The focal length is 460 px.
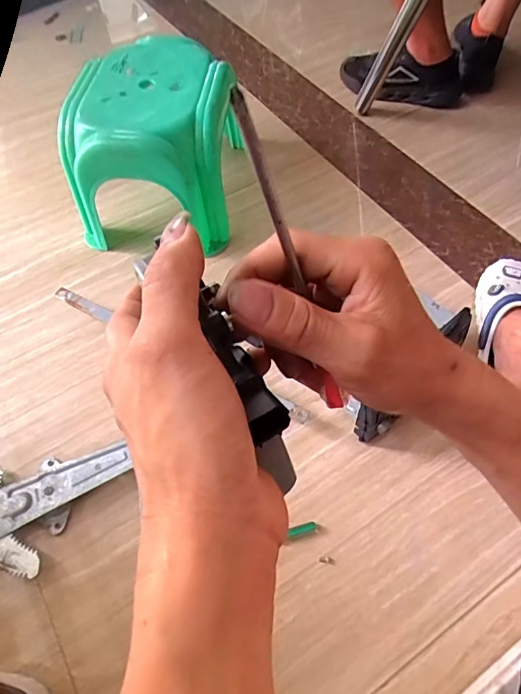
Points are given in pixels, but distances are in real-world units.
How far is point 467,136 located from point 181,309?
107.4 centimetres

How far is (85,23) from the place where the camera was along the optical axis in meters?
1.177

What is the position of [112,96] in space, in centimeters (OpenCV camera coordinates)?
(-23.4, -39.4, 72.6)

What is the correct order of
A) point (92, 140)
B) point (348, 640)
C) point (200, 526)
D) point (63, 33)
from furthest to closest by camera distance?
point (63, 33) > point (92, 140) > point (348, 640) > point (200, 526)

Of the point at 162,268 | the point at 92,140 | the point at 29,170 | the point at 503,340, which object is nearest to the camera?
the point at 162,268

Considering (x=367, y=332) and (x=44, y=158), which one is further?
(x=44, y=158)

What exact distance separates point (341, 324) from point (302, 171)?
0.783 metres

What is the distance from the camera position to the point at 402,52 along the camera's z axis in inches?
34.40

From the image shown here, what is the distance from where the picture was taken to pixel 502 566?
1.917ft

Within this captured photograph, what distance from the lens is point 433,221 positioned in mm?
873

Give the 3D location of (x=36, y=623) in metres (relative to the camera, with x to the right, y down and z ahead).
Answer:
(-0.274, 0.338, 0.564)

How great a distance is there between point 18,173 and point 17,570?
2.440 ft

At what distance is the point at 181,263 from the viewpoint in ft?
0.604

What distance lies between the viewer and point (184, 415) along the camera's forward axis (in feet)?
0.522

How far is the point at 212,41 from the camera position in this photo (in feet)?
3.672

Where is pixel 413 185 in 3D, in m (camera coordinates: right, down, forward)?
(0.299, -0.317, 0.903)

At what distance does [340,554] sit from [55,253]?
2.328 feet

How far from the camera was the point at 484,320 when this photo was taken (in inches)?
27.02

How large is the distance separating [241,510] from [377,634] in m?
0.509

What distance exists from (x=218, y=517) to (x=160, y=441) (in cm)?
3.3

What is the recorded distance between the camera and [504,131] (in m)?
1.018

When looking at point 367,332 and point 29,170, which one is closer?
point 367,332

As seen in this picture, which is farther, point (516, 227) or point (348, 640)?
point (516, 227)
